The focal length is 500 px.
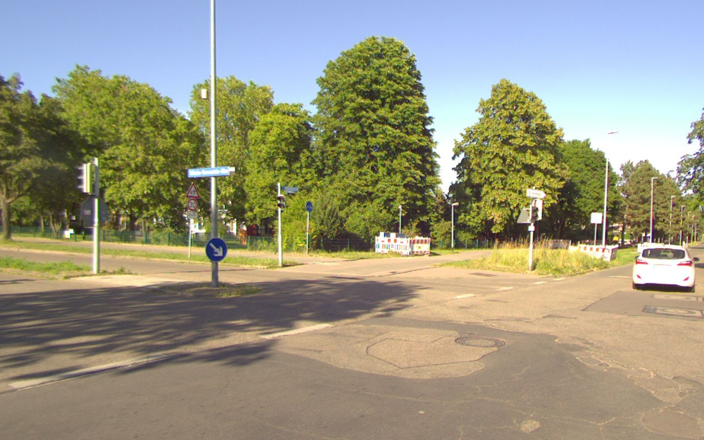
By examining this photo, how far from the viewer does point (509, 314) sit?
9.10 m

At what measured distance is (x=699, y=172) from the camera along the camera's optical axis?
2578 centimetres

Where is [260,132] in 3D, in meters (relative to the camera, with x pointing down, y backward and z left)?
(-7.04, -43.07, 7.63)

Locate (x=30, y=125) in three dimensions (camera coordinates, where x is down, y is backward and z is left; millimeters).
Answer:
(-5800, -34016, 20770)

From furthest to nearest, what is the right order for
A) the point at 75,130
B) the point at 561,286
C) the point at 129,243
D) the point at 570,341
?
the point at 75,130 > the point at 129,243 > the point at 561,286 > the point at 570,341

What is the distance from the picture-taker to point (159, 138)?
1422 inches

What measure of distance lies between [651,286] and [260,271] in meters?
12.5

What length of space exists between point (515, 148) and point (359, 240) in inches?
1145

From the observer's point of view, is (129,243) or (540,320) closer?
(540,320)

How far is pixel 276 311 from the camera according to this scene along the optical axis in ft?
28.8

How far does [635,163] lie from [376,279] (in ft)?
244

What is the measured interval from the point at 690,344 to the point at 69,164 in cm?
4559

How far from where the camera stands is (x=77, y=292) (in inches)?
420

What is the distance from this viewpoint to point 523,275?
59.7ft

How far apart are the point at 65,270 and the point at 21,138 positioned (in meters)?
24.0

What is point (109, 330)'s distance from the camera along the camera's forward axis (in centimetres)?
692

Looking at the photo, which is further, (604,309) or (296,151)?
(296,151)

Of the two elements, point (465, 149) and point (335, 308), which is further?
point (465, 149)

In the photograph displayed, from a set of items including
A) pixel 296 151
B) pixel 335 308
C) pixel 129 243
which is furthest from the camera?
pixel 296 151

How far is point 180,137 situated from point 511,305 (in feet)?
107

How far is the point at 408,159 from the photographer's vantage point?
137ft

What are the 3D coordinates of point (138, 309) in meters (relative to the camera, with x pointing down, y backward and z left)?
(1.46, -8.62, 3.61)

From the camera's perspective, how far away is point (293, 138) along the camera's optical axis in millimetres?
43183
